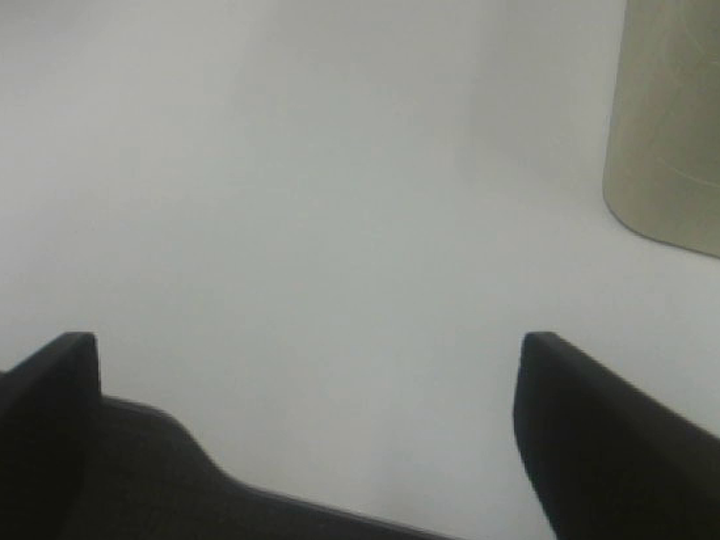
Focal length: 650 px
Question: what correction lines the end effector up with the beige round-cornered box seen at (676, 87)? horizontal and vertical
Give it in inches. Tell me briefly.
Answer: Roughly 6.9 inches right and 0.6 inches up.

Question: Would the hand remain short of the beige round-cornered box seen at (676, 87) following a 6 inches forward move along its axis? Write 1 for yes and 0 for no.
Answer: 1

